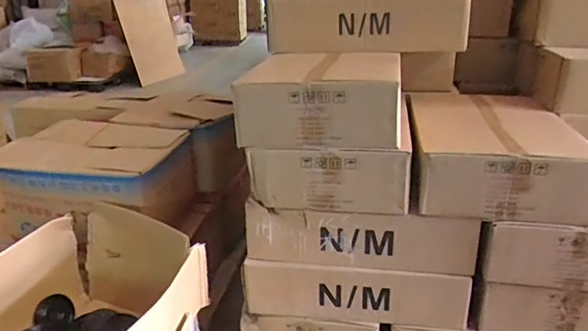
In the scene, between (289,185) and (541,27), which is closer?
(289,185)

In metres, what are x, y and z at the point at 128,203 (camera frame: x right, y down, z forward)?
(-0.556, 0.128, 1.609)

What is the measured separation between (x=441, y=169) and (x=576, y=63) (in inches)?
28.95

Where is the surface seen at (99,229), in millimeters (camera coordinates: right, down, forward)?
(-669, 222, 1648)

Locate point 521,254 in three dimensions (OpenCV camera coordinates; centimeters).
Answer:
(62.8, 24.7, 132.5)

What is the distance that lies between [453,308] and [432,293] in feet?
0.27

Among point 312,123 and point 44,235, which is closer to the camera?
point 312,123

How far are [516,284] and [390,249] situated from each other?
36.9 cm

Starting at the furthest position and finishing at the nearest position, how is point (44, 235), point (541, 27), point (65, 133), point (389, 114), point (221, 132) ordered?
point (221, 132) > point (65, 133) > point (541, 27) > point (44, 235) > point (389, 114)

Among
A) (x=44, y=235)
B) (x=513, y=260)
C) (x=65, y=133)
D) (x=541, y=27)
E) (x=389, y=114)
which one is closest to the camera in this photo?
(x=389, y=114)

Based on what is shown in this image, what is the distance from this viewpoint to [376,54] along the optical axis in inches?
63.64

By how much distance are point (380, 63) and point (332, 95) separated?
0.40m

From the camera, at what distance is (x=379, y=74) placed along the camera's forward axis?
4.912ft

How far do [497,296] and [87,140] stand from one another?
5.036 ft

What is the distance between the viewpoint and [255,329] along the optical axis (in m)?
1.54

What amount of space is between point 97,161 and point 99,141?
0.636ft

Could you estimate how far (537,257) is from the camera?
132.4 centimetres

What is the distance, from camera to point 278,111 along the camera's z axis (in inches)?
50.90

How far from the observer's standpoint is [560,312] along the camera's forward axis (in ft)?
4.44

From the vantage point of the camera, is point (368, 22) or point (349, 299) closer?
point (349, 299)

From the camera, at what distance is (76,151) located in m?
1.76

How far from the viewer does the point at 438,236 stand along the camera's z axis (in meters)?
1.33

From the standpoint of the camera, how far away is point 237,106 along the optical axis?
1.30 m
